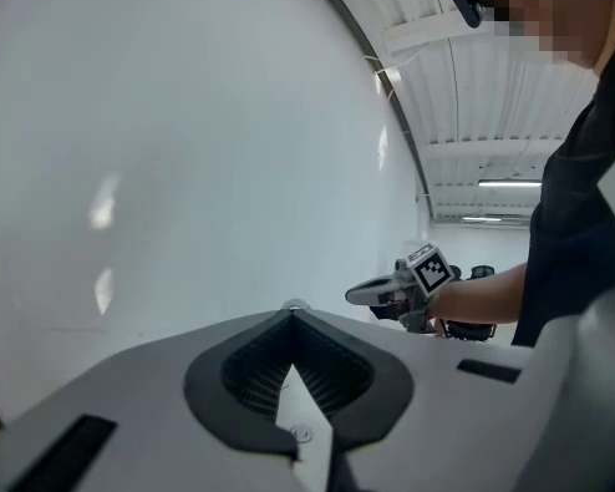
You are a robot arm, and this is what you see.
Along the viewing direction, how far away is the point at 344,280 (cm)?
97.7 centimeters
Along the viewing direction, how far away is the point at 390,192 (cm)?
156.3 centimeters
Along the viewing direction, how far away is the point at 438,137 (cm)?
216.1 centimeters
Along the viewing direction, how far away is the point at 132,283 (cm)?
28.1 centimeters
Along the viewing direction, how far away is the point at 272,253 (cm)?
56.5 centimeters
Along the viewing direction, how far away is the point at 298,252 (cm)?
66.3 centimeters
